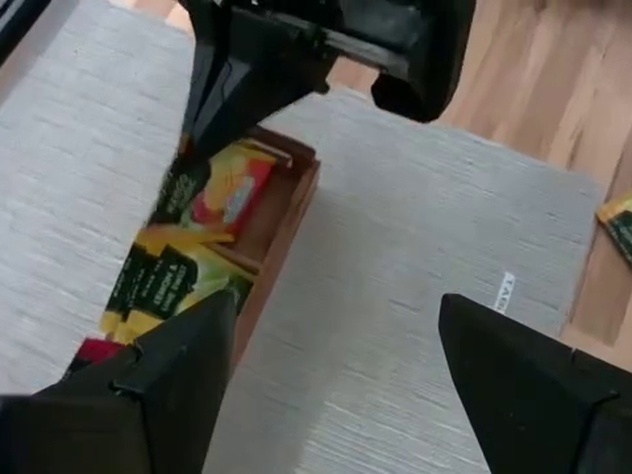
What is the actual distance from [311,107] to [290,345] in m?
0.193

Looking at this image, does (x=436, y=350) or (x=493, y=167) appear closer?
(x=436, y=350)

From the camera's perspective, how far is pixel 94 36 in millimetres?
360

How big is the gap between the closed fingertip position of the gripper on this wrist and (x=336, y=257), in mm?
217

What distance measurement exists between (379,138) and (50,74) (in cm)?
27.9

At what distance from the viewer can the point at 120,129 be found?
0.342m

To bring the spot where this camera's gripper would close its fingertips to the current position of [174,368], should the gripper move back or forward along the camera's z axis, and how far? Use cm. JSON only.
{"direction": "back", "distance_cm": 4.2}

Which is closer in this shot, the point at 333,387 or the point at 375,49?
the point at 375,49

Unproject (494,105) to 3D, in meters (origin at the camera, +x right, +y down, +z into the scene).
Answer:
(0.151, -0.111, 0.364)

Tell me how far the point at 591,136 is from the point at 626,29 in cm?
11.5

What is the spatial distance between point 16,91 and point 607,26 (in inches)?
20.35

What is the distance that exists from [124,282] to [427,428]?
0.746 feet

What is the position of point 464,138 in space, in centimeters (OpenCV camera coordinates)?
(12.2, -8.1, 35.5)

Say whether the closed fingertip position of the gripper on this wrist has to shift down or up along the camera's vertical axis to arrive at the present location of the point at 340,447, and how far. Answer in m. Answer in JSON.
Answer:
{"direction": "down", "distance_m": 0.127}

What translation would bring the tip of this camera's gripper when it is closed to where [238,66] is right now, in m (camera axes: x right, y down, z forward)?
(-0.044, -0.100, 0.090)

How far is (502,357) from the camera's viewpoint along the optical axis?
80 millimetres

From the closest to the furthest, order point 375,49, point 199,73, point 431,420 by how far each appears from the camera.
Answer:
point 375,49, point 199,73, point 431,420

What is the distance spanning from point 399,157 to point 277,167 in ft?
0.349

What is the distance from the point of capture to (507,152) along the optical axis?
1.163 feet

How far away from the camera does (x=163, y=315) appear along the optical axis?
0.261m

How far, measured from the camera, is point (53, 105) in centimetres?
34.3

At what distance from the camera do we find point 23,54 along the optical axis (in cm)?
35.2

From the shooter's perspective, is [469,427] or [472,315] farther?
[469,427]

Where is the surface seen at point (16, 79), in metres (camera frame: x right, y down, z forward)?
(-0.249, -0.131, 0.347)

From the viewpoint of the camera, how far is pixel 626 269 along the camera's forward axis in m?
0.336

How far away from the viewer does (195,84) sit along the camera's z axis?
0.212 m

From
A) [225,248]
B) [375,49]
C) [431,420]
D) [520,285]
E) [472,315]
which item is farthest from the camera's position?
[520,285]
